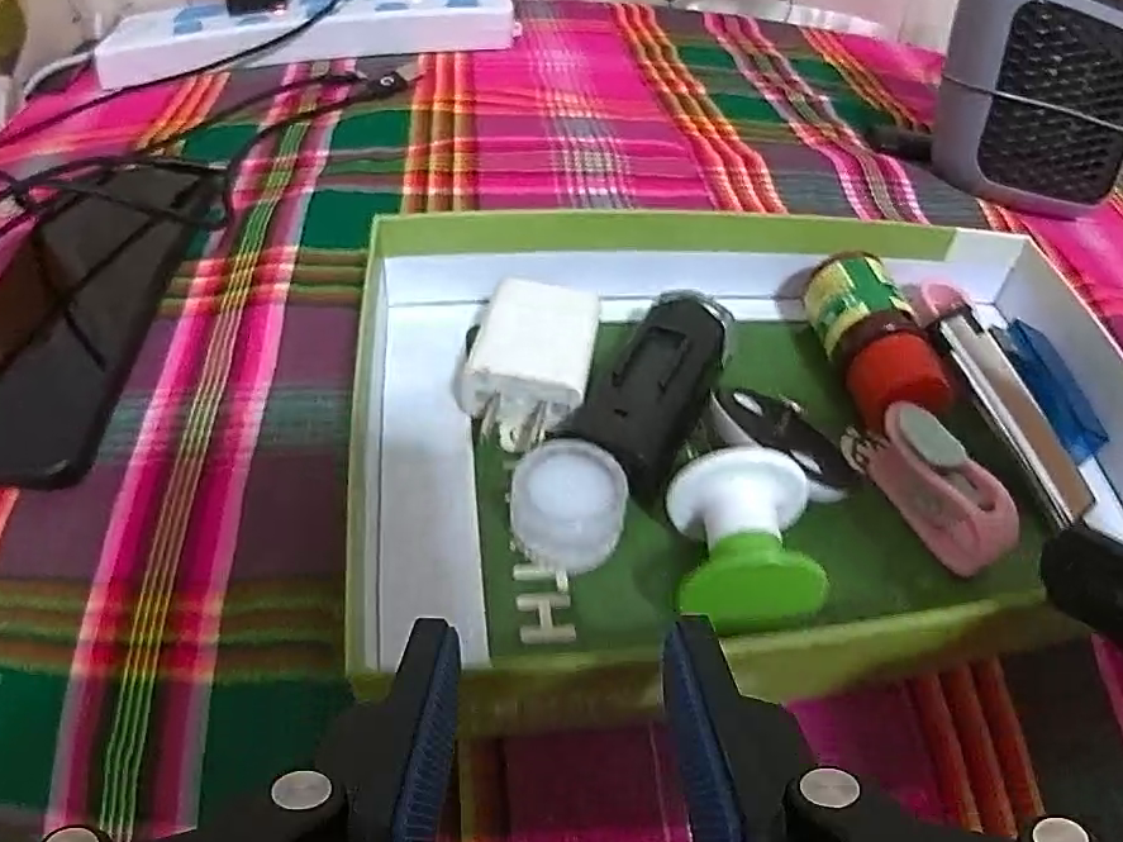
If this image were rotated a full 360 degrees, on which side of the white round cap at (x=569, y=491) would the white-and-green suction knob be, right or left? Format: JSON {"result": "right"}
Reading the photo row by row from the top, which of the white power strip or the white plug would you reach first? Format: JSON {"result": "the white power strip"}
If the picture were mirrored vertically, on which side of the white power strip would the white-and-green suction knob show up, left or right? Format: JSON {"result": "right"}
If a strip of tape covers one side edge of the picture far enough to hide the white plug but not the black phone, which edge is it on: left or right? Format: JSON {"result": "right"}
Cropping steadily from the left border, which object starts losing pixels first: the pink clip or the black phone? Format: JSON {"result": "the black phone"}
If a plate must go to the right of both the white plug and the pink clip in the image, which one must it go beside, the white plug or the pink clip? Format: JSON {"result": "the pink clip"}
